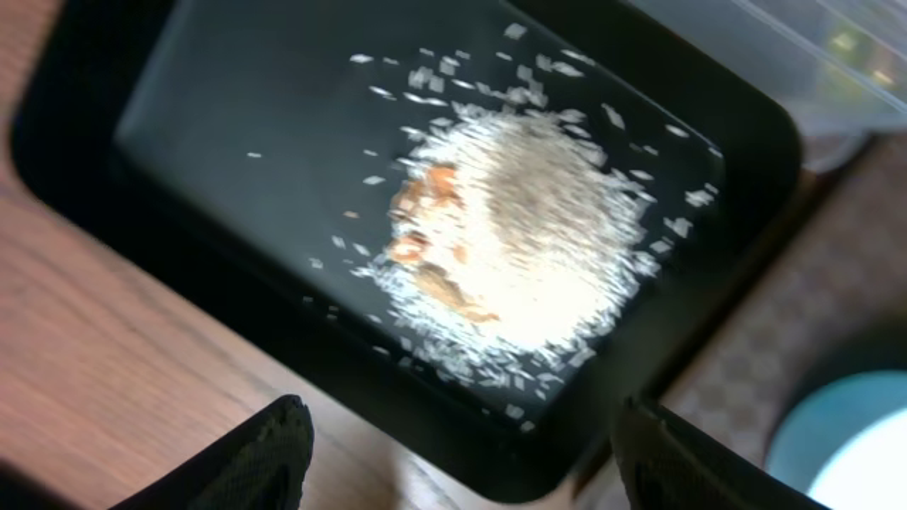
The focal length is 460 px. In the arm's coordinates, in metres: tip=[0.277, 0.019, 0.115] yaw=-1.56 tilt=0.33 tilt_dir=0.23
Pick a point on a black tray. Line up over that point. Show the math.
Black tray: pixel (118, 149)
Going straight down, the gripper lands at: (474, 294)
Error right in the picture ≈ -0.175 m
Error up in the picture ≈ 0.066 m
Picture right, in the arm's axes = (cos(yaw), sin(yaw)) = (cos(-1.56), sin(-1.56)) = (0.011, -1.000)
Picture up, in the arm's axes = (-sin(yaw), cos(yaw)) = (1.000, 0.011)
Move = error right * picture right + error up * picture up = -0.175 * (0.011, -1.000) + 0.066 * (1.000, 0.011) = (0.064, 0.176) m
New position = tip + move = (0.277, 0.019) + (0.064, 0.176) = (0.341, 0.195) m
Length of the move = sqrt(0.064^2 + 0.176^2) = 0.187 m
Lined up already (within 0.02 m)? 0.187 >= 0.02, so no
